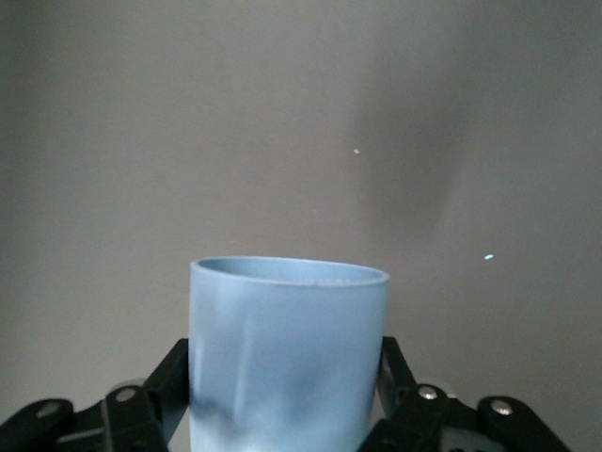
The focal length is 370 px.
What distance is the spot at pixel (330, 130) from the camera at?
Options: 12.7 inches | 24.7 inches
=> 12.7 inches
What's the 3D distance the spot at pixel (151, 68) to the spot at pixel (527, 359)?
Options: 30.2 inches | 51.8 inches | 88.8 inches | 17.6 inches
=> 17.6 inches
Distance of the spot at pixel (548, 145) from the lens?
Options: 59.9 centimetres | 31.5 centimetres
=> 31.5 centimetres
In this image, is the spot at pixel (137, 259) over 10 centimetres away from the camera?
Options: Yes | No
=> Yes
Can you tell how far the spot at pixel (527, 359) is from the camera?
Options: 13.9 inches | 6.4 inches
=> 13.9 inches
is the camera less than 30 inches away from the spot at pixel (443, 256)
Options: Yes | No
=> Yes
